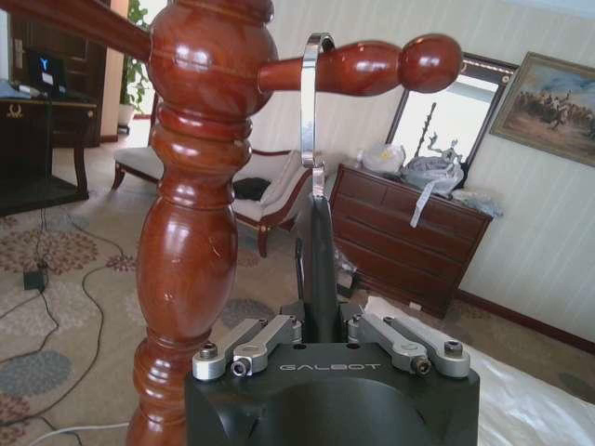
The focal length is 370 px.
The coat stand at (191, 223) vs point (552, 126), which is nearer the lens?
It looks like the coat stand at (191, 223) is nearer.
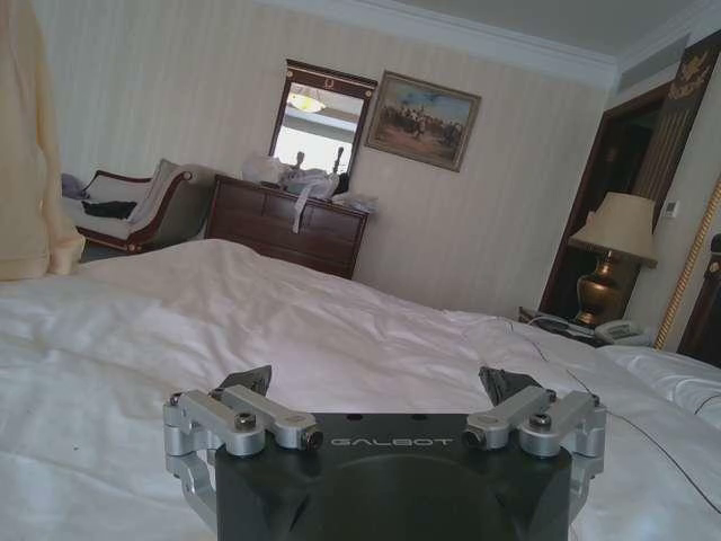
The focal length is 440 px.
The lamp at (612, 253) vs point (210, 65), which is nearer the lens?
It looks like the lamp at (612, 253) is nearer.
